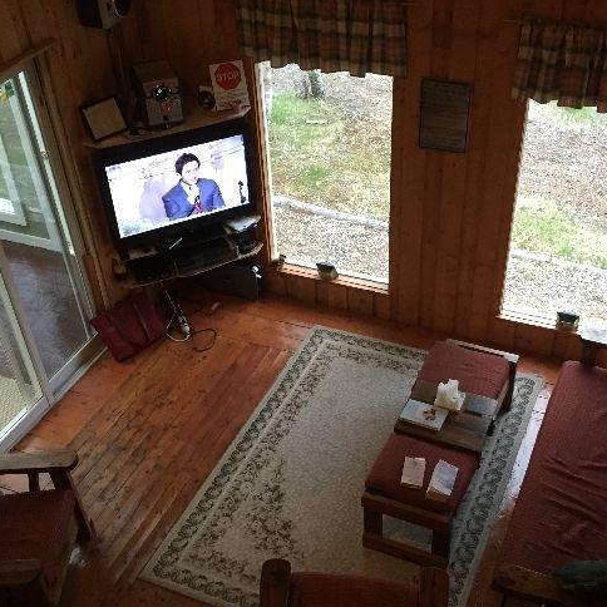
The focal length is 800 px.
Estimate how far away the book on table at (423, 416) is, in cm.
431.2
